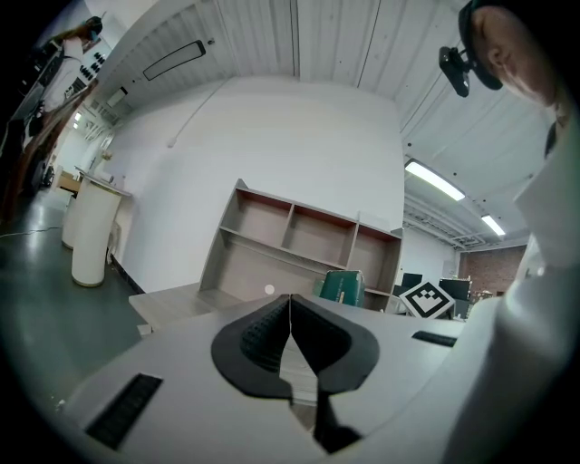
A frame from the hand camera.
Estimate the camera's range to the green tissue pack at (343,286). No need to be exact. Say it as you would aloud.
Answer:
eleven inches
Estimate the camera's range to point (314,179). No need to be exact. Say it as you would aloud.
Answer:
thirty-one inches
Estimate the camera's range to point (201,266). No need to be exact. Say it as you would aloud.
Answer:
twenty-eight inches
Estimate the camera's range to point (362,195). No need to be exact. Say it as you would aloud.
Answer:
thirty inches
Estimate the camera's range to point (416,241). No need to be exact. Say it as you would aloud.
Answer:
one hundred twenty-seven inches
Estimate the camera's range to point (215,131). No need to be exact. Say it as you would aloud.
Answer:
thirty-six inches
